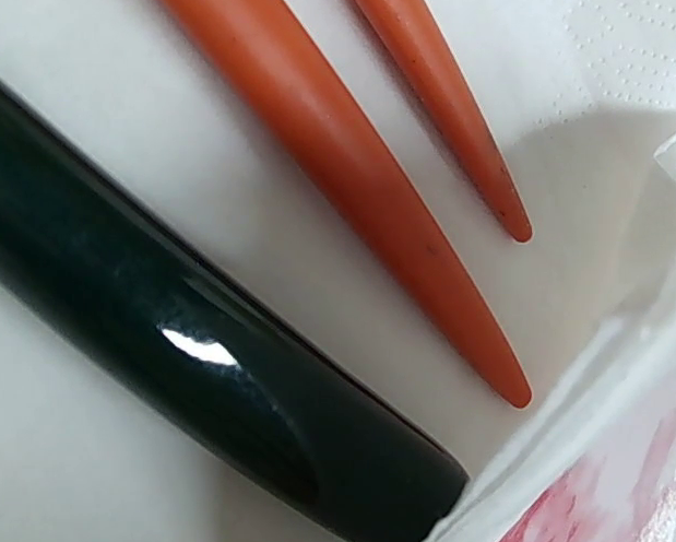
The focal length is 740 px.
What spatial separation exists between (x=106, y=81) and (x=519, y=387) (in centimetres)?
6.4

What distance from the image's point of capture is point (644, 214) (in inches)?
4.32

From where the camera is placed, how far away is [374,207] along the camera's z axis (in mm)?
73

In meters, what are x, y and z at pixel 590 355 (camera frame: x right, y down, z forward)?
(0.038, 0.013, 0.106)

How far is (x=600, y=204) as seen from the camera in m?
0.10

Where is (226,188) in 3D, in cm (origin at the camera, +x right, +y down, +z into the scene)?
(-1.0, -0.8, 6.7)

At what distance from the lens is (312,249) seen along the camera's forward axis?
0.242 ft

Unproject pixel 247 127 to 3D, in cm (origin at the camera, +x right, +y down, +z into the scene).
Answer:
(-0.8, -1.3, 6.7)

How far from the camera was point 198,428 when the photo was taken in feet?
0.20

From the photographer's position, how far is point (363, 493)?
2.73 inches

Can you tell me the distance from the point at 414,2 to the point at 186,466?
2.02 inches

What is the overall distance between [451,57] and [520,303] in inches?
1.36

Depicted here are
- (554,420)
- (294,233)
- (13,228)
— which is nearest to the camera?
(13,228)

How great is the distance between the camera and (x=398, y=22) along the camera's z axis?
72 millimetres

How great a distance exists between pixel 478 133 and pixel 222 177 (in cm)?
3.1

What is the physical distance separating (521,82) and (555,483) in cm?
6.4

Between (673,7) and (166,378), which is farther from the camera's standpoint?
(673,7)

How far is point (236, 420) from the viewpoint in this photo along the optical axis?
61mm

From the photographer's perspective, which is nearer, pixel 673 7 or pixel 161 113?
pixel 161 113

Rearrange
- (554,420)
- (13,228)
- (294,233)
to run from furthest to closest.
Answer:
(554,420)
(294,233)
(13,228)

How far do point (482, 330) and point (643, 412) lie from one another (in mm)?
60

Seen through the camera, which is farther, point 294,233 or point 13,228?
point 294,233

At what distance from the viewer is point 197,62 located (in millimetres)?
63
